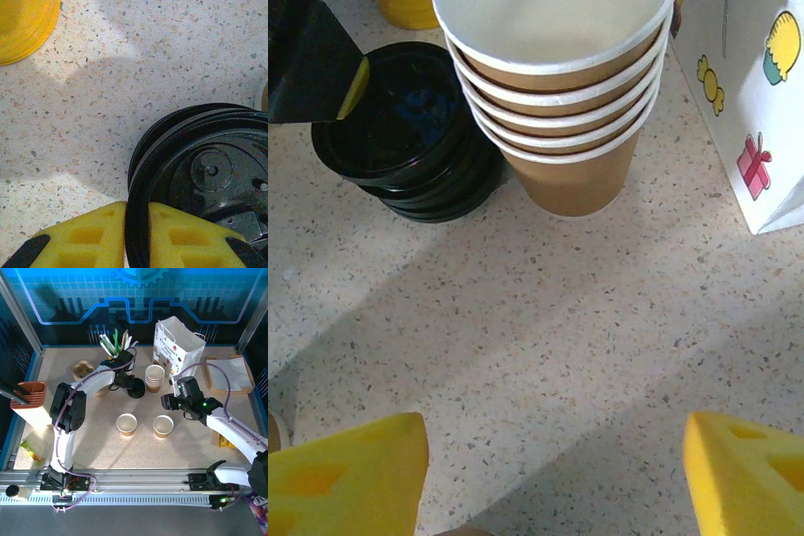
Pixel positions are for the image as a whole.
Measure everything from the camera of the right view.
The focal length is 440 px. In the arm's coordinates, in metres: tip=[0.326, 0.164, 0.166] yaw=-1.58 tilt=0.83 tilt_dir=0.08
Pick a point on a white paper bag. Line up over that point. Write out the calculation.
White paper bag: pixel (803, 100)
Going straight down, the gripper lands at: (584, 437)
Error right in the image ≈ 0.103 m
Error up in the image ≈ 0.133 m
Image right, in the arm's axes = (cos(yaw), sin(yaw)) = (cos(-1.58), sin(-1.58)) = (-0.009, -1.000)
Image up, in the arm's axes = (-sin(yaw), cos(yaw)) = (1.000, -0.009)
Move = error right · image right + error up · image up = 0.103 · (-0.009, -1.000) + 0.133 · (1.000, -0.009) = (0.132, -0.104) m
Target = tip + move = (0.326, 0.164) + (0.132, -0.104) = (0.458, 0.060) m
Distance to move = √(0.132² + (-0.104)²) = 0.168 m
Lined up before moving (within 0.02 m)? 0.168 ≥ 0.02, so no
